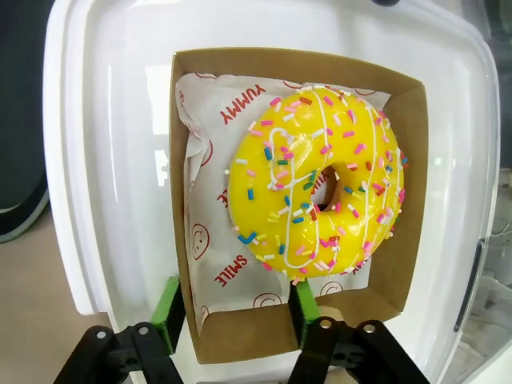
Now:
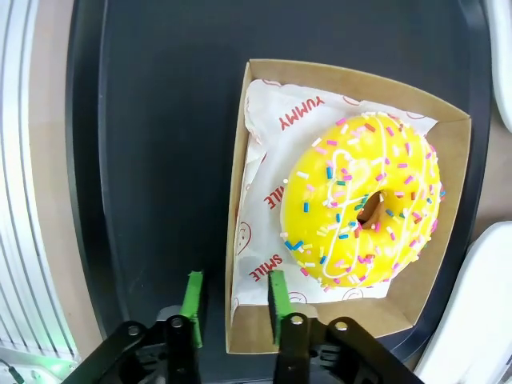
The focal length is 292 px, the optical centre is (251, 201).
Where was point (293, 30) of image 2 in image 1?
out of view
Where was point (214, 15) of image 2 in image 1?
out of view
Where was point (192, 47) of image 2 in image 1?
out of view
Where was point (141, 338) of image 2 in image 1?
on the gripper
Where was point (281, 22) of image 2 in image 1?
out of view
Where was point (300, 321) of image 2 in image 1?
on the gripper
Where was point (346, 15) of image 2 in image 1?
out of view
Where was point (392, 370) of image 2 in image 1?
on the gripper
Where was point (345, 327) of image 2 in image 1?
on the gripper
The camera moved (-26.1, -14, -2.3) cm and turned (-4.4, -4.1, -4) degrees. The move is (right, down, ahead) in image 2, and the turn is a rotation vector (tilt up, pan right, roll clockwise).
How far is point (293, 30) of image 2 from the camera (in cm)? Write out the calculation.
Match in image 1: out of view, so can't triangulate
Depth ≈ 12.2 cm
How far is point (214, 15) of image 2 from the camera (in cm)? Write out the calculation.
Match in image 1: out of view, so can't triangulate
Depth ≈ 12.2 cm
